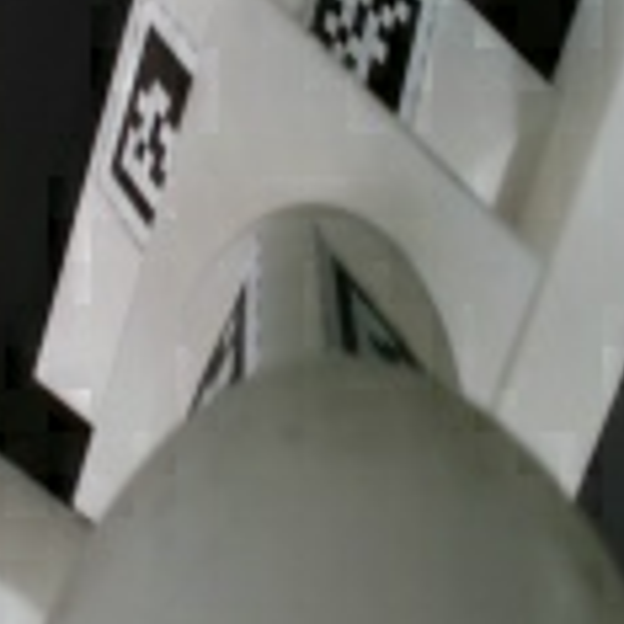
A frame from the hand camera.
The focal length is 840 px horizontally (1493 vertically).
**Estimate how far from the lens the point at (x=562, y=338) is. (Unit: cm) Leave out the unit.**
17.1

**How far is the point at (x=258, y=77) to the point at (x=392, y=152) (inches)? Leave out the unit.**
0.8

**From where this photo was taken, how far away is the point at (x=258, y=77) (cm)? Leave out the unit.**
12.8

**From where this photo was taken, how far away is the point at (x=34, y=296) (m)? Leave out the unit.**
0.194

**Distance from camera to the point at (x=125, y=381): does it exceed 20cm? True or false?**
False

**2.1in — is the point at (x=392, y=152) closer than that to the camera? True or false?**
False

